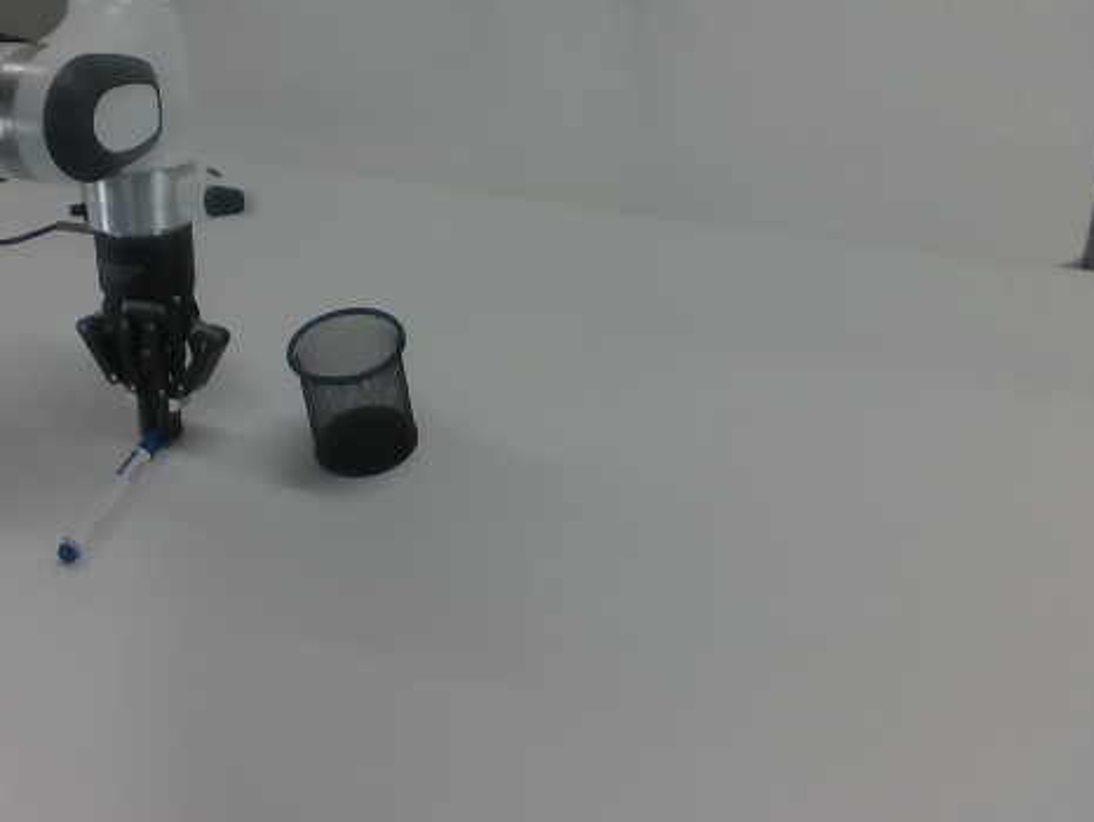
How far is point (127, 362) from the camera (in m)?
1.131
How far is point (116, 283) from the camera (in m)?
1.086
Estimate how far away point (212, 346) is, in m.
1.100
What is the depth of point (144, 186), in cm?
105.6
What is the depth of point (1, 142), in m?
0.965
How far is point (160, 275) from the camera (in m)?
1.085
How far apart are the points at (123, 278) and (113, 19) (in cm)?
19.8
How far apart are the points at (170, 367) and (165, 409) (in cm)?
3.7
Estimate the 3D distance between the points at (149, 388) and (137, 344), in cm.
4.3
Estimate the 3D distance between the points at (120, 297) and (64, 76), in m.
0.202
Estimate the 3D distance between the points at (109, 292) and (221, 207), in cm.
10.8
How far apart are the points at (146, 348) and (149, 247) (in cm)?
9.5
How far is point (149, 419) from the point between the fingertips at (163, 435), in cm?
1.9
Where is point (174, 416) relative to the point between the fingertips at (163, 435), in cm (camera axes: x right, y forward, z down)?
1.3, -2.0, -1.8
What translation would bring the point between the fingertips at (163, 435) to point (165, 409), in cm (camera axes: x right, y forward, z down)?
0.6, -2.3, -2.3
